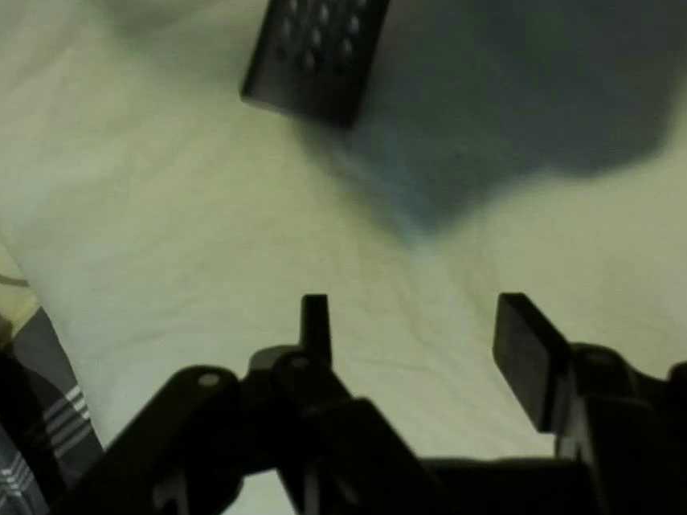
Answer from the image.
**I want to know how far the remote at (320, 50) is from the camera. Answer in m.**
0.236

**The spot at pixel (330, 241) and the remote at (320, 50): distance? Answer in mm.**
91

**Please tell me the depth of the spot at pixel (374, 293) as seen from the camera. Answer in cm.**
29.7

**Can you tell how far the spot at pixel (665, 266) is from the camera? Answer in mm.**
281

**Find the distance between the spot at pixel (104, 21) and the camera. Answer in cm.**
25.6

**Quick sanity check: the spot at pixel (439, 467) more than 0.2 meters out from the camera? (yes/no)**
No.

